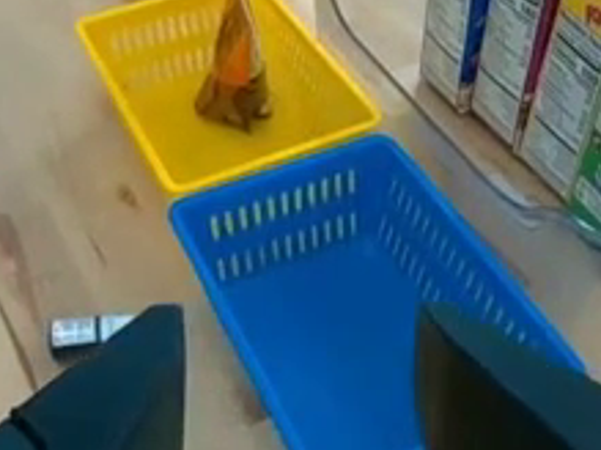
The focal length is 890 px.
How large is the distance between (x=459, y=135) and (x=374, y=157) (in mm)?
105

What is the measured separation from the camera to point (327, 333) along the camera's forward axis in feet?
1.358

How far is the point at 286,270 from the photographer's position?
43.7 cm

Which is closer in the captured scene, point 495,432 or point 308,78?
point 495,432

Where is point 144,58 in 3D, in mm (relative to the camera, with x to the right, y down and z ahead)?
(-90, -95, 504)

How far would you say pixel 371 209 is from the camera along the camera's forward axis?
0.440 m

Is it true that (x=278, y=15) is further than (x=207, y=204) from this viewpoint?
Yes

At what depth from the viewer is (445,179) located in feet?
1.594

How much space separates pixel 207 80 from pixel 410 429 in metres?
0.232

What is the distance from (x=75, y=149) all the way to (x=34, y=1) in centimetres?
16.1

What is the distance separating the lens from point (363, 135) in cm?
42.5

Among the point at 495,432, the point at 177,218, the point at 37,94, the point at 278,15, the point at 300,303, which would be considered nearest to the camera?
the point at 495,432

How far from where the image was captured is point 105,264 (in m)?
0.441

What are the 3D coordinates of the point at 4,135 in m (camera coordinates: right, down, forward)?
(-0.172, -0.052, 0.506)

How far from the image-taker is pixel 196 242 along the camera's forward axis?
40.1 centimetres

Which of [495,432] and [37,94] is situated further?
[37,94]

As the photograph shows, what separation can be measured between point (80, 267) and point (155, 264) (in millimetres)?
37

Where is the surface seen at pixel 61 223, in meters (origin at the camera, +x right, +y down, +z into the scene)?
(-0.125, -0.001, 0.459)

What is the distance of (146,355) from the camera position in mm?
90

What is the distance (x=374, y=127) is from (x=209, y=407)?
15.1 cm

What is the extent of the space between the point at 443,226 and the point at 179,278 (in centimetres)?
13.1

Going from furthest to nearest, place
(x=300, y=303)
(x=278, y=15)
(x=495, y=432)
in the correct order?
1. (x=278, y=15)
2. (x=300, y=303)
3. (x=495, y=432)

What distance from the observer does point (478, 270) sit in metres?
0.377
